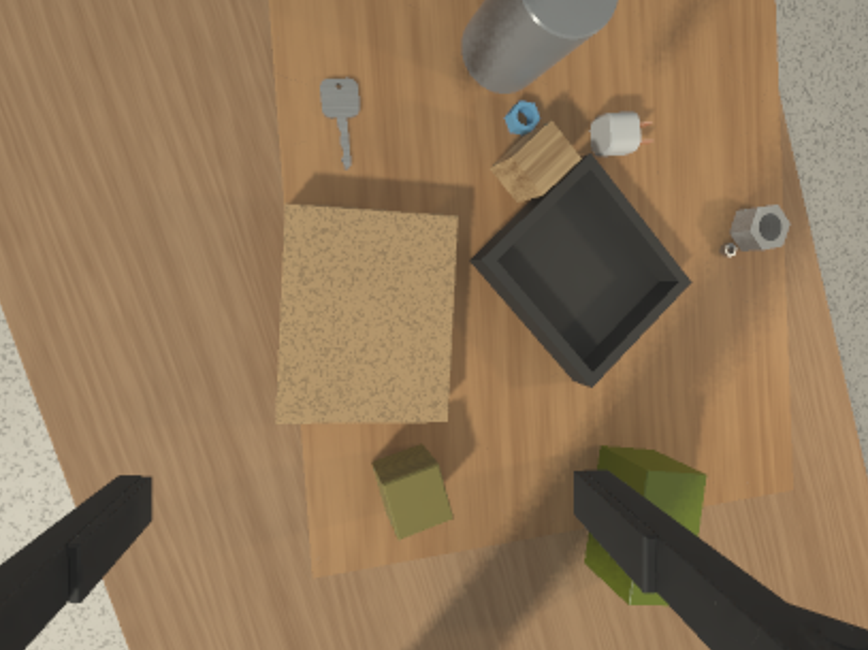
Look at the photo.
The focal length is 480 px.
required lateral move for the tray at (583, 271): right
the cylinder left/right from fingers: 9.3 cm to the right
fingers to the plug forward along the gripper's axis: 20.9 cm
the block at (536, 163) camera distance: 30.7 cm
